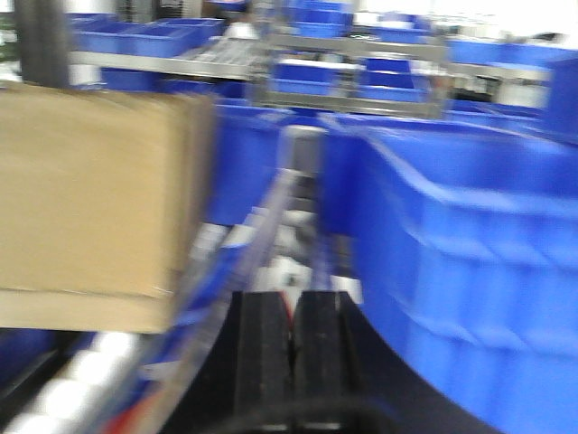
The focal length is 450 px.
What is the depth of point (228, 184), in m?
0.697
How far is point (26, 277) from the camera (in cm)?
37.6
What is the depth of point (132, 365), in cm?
36.8
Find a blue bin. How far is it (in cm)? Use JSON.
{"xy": [466, 216], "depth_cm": 23.7}
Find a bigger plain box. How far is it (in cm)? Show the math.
Location: (105, 171)
Edge pixels: (96, 329), (107, 92)
Size in pixels = √((107 - 96)² + (329 - 92)²) = 237 px
True size ≈ 20.2 cm
Depth = focal length · true size / size in pixels = 450 · 20.2 / 237 = 38.4 cm
